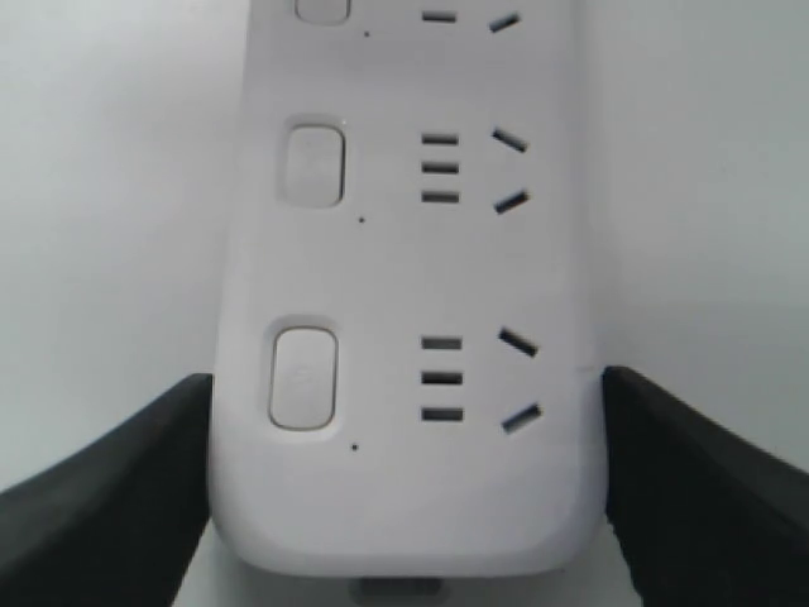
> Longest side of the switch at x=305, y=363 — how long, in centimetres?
1.6 cm.
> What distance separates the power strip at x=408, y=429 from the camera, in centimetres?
9.8 cm.
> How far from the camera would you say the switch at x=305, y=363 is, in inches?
4.0 in.
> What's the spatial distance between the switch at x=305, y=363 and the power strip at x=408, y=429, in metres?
0.020 m.
